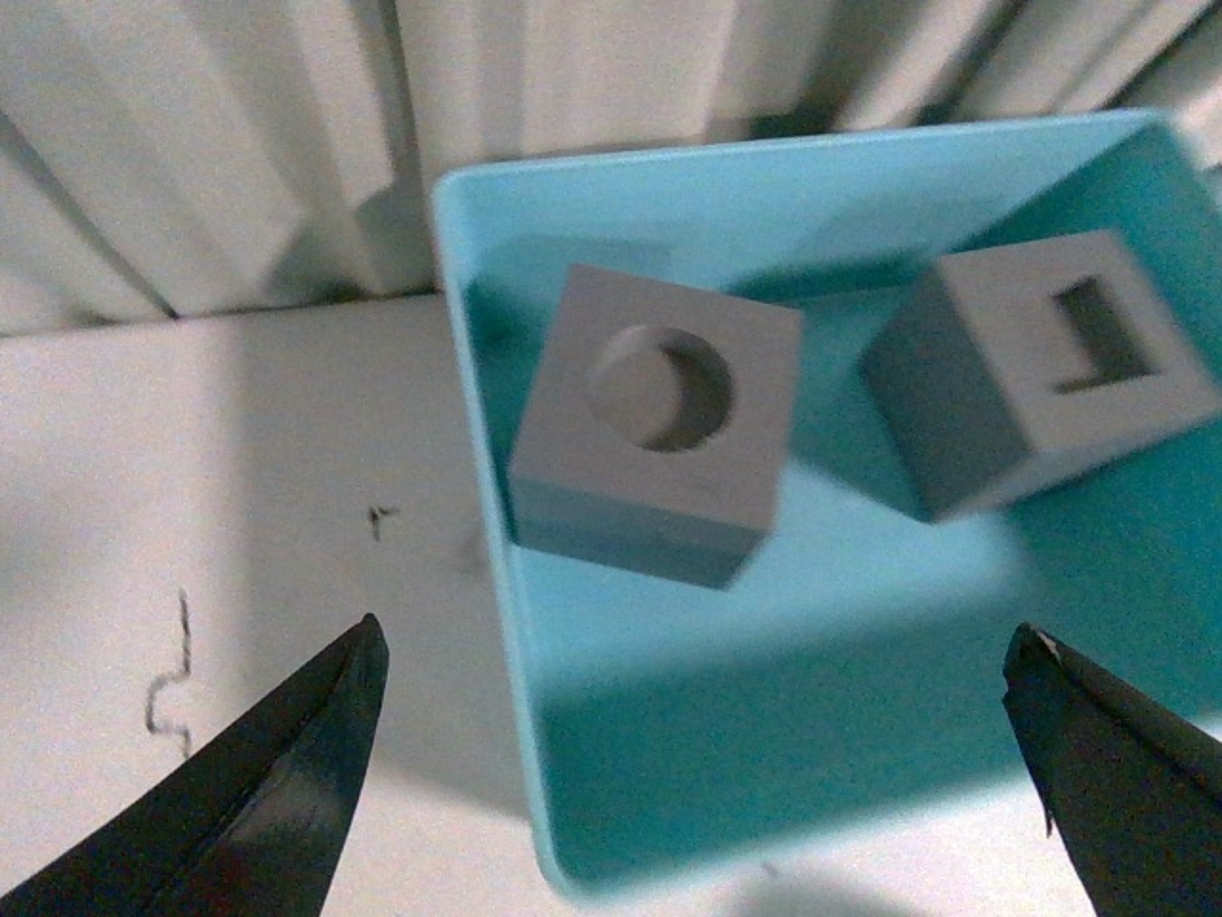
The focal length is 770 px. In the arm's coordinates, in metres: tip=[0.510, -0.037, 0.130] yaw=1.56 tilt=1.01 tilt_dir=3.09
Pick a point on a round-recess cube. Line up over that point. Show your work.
Round-recess cube: pixel (661, 421)
Where the gripper would land: (583, 784)
Offset right in the picture ≈ 0.018 m
Offset up in the picture ≈ 0.109 m
Picture right, in the arm's axes = (cos(yaw), sin(yaw)) = (cos(1.56), sin(1.56)) = (0.011, 1.000)
Picture up, in the arm's axes = (-sin(yaw), cos(yaw)) = (-1.000, 0.011)
Move = offset right × picture right + offset up × picture up = 0.018 × (0.011, 1.000) + 0.109 × (-1.000, 0.011) = (-0.109, 0.019) m
Goal = tip + move = (0.510, -0.037) + (-0.109, 0.019) = (0.401, -0.018) m
Length of the move = √((-0.109)² + 0.019²) = 0.111 m
Lined up already (within 0.02 m)? 0.111 ≥ 0.02, so no
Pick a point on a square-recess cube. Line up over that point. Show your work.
Square-recess cube: pixel (1043, 373)
Where the gripper would land: (583, 784)
Offset right in the picture ≈ 0.163 m
Offset up in the picture ≈ 0.138 m
Picture right, in the arm's axes = (cos(yaw), sin(yaw)) = (cos(1.56), sin(1.56)) = (0.011, 1.000)
Picture up, in the arm's axes = (-sin(yaw), cos(yaw)) = (-1.000, 0.011)
Move = offset right × picture right + offset up × picture up = 0.163 × (0.011, 1.000) + 0.138 × (-1.000, 0.011) = (-0.136, 0.165) m
Goal = tip + move = (0.510, -0.037) + (-0.136, 0.165) = (0.374, 0.128) m
Length of the move = √((-0.136)² + 0.165²) = 0.214 m
Lined up already (within 0.02 m)? 0.214 ≥ 0.02, so no
